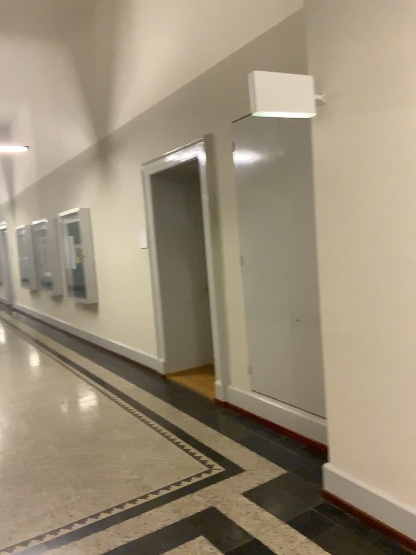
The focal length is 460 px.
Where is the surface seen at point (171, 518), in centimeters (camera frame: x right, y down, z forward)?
(-20, 140, 263)

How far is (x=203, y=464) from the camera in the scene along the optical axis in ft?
10.6

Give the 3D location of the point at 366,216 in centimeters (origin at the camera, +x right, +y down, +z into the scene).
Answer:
(79, -27, 229)

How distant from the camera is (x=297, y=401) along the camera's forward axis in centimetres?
358

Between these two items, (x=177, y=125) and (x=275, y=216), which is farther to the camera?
(x=177, y=125)

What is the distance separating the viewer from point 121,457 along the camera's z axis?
342 centimetres

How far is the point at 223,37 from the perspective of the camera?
388 cm

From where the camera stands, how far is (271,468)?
308cm

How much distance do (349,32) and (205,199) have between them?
2.24m

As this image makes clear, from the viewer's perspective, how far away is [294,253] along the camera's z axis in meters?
3.40

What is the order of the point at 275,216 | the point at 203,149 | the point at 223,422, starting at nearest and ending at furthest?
the point at 275,216
the point at 223,422
the point at 203,149

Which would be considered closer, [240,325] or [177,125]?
[240,325]

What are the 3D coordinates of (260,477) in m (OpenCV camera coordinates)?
(0.34, 1.32, 2.98)

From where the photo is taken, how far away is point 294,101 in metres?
2.29

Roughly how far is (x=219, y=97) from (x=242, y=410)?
2.77 m

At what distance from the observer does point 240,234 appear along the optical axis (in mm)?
4012

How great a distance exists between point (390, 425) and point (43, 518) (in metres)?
2.05

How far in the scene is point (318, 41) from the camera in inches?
98.0

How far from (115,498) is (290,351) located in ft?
5.29

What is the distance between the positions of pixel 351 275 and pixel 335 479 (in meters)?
1.18

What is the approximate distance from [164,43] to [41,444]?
3.97 meters

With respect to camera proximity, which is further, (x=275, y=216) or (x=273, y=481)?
(x=275, y=216)

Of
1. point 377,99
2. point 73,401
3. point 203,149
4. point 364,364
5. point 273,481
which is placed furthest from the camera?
point 73,401
